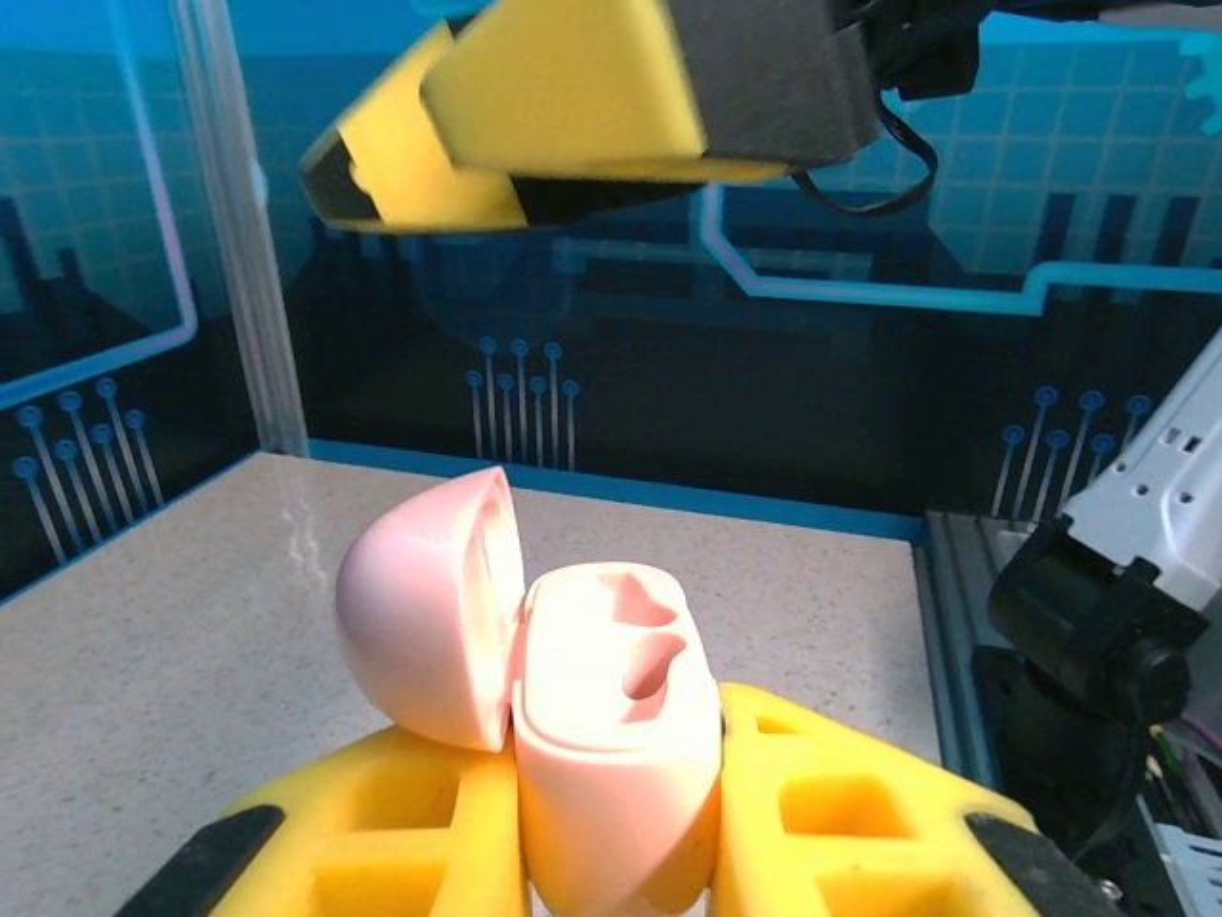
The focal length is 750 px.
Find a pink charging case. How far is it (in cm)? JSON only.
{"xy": [615, 698], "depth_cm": 7.2}
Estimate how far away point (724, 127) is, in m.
0.11
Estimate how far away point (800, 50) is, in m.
0.11
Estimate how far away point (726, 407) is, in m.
0.74
